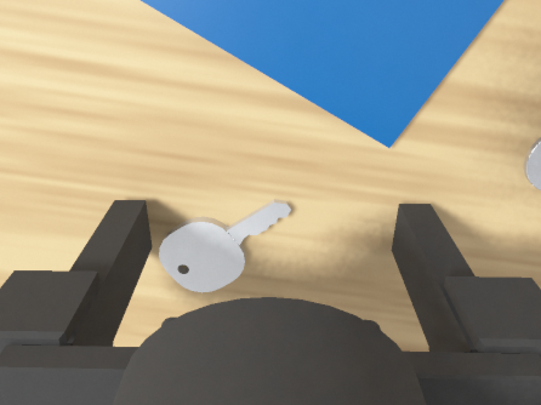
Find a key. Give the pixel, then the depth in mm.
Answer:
(214, 247), 146 mm

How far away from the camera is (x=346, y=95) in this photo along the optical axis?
0.120m

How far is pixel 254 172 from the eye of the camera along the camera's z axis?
0.136 metres

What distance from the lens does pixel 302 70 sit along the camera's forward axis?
0.383ft

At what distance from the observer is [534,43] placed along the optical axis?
0.376ft

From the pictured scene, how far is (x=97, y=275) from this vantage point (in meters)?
0.104

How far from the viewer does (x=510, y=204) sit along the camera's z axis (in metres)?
0.139

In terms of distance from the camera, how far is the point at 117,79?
0.121m
